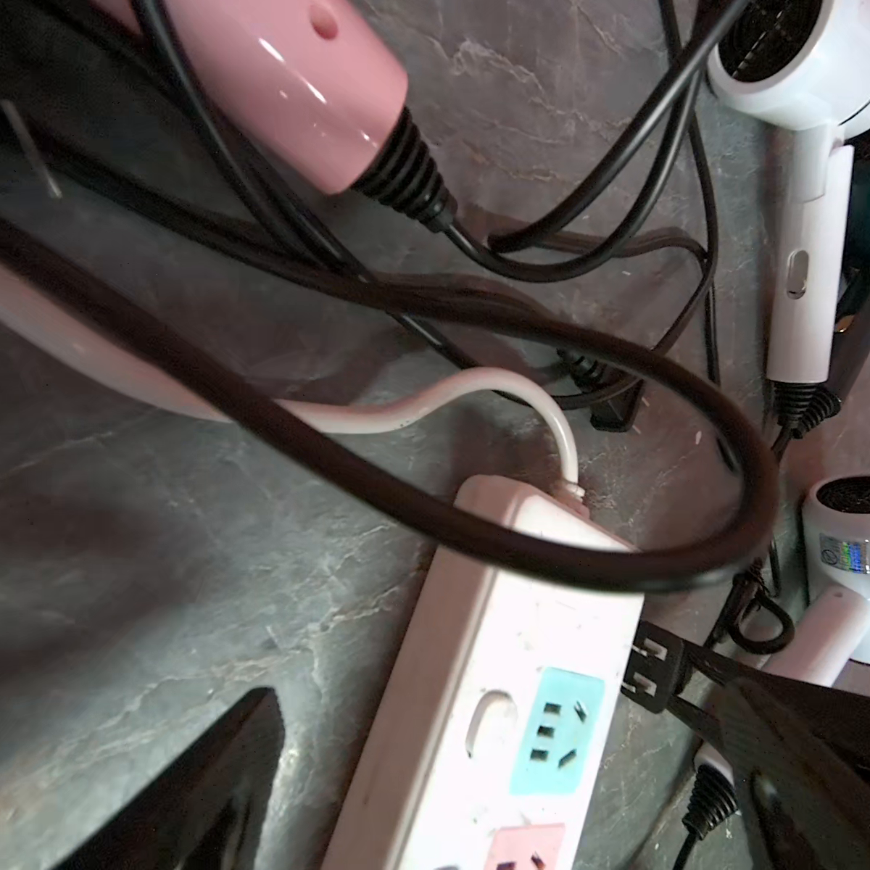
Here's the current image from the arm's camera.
need to line up on the power strip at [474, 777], how much each way
(1) left: 0.7cm; down: 5.0cm (2) left: 0.7cm; up: 5.0cm
-> 1
need to line up on the white blow dryer at [813, 64], how much each way
(1) left: 13.7cm; up: 12.6cm (2) right: 13.7cm; up: 12.6cm (3) right: 13.7cm; down: 12.6cm (4) left: 13.7cm; down: 12.6cm
-> 2
If we only count the gripper's forward direction, how far is the white blow dryer at [813, 64] from the fingertips?
(1) 38.6cm (2) 19.7cm
-> 2
Forward gap along the approach axis between gripper tips and the power strip?
-> 1.6cm.
